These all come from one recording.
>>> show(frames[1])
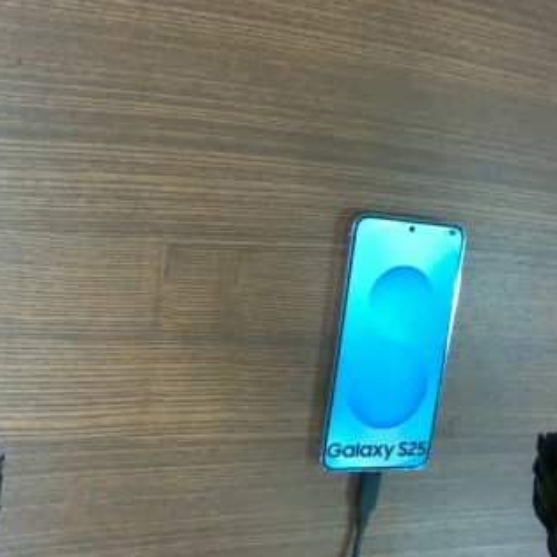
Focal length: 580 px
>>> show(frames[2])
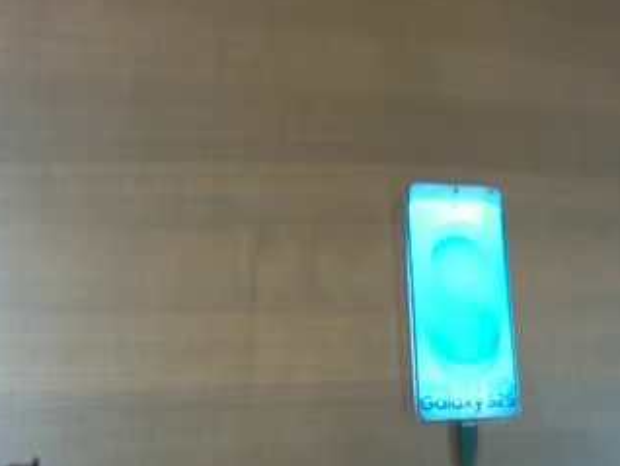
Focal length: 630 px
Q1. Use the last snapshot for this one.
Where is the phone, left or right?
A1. right

